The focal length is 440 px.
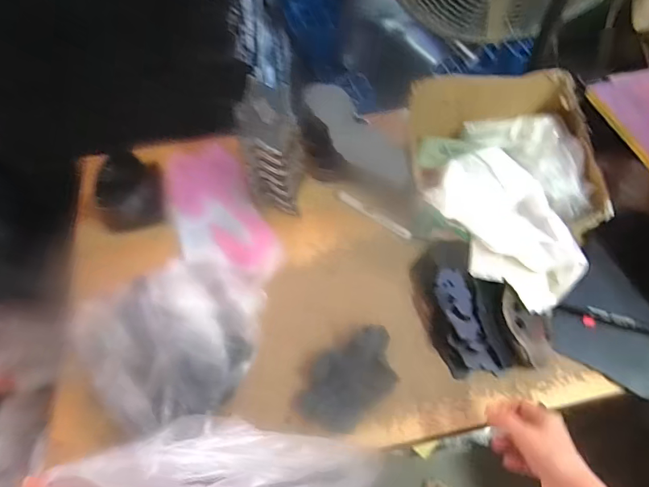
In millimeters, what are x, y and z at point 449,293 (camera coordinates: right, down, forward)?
(189, 76, 648)

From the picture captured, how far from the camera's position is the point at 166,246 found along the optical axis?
80.8 cm

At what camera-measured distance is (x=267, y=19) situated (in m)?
1.62

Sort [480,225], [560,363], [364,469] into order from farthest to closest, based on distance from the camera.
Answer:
[480,225] > [560,363] > [364,469]

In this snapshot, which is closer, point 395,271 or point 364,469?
point 364,469

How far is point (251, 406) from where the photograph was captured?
1.933ft

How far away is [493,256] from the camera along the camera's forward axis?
2.132ft

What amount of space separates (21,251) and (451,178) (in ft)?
4.57

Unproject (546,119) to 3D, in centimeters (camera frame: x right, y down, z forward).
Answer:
(40.2, -22.3, 77.0)

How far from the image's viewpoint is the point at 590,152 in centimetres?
73.1

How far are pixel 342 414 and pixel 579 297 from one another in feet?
1.28

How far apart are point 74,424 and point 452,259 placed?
1.920 ft

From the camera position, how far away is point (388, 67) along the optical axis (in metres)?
1.45

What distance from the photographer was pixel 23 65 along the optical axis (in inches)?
46.69

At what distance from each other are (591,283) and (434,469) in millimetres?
797

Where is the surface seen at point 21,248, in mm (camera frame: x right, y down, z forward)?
(-961, 16, 1455)

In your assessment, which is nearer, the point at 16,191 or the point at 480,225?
the point at 480,225

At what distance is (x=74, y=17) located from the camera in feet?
4.07

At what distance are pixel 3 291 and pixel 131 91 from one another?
0.81 m

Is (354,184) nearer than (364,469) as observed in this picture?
No

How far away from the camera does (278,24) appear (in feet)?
5.39

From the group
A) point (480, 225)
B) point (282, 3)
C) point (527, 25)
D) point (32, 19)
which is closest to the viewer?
point (480, 225)

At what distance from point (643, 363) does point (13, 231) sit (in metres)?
1.63
